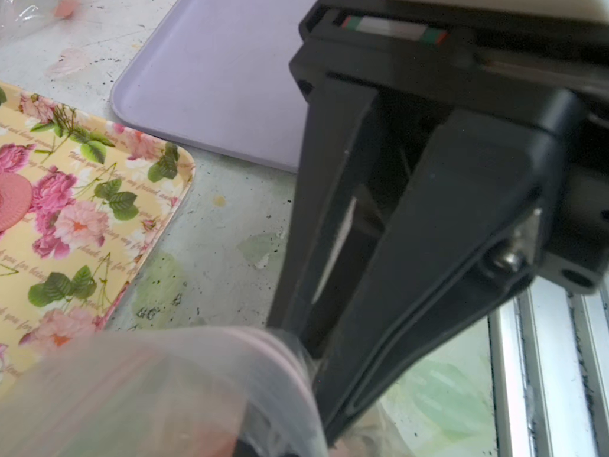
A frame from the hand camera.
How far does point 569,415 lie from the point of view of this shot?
roughly 21.4 cm

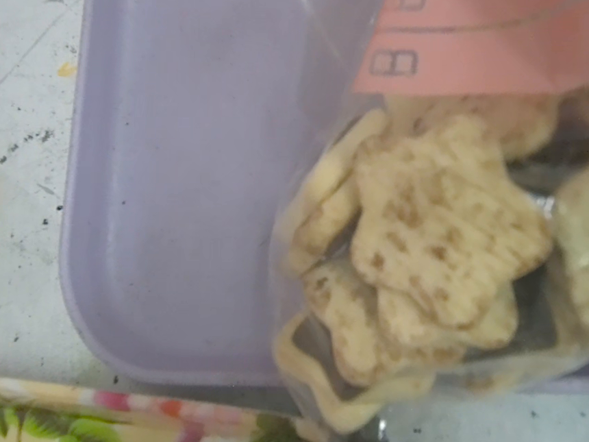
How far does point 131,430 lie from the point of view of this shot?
roughly 14.1 cm

